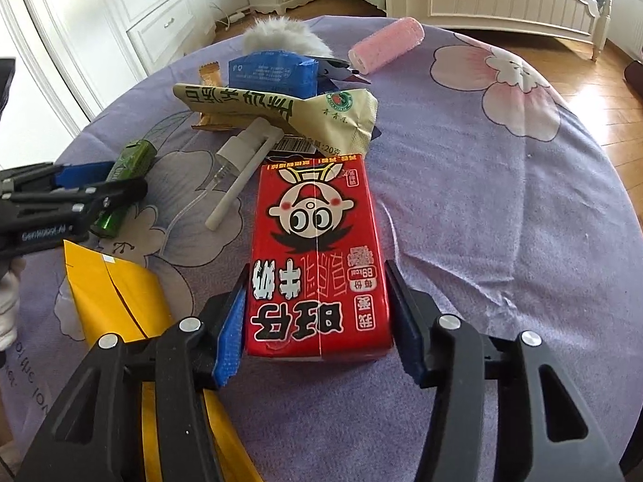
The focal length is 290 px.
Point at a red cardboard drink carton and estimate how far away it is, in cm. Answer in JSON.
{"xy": [317, 255], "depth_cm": 10.1}
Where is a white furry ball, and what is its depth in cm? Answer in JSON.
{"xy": [279, 36], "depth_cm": 18.2}
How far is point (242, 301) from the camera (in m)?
0.09
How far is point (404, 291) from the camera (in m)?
0.09
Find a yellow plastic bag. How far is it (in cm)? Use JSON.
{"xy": [111, 298], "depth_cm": 9.3}
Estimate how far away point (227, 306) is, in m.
0.09
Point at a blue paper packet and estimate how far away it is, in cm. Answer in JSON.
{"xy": [275, 73], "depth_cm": 17.0}
